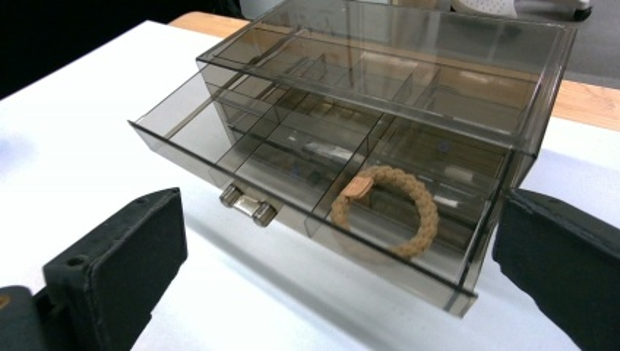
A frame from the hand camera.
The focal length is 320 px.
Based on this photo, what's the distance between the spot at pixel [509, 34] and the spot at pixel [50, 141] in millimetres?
That's roughly 491 mm.
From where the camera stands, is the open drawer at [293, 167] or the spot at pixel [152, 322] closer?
The spot at pixel [152, 322] is nearer the lens.
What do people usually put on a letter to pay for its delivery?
A postage stamp
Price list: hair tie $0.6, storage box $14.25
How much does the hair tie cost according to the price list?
The hair tie costs $0.6.
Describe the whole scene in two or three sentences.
A smoky, see-through plastic organizer sits on a white surface with one of its drawers pulled out. A braided tan loop with a brown tab lies in one of the drawer's compartments. Dark gripper fingers show at the left and right edges of the photo.
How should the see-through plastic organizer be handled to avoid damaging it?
Gently, without scratching or dropping it.
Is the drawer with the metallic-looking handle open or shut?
It is pulled open.
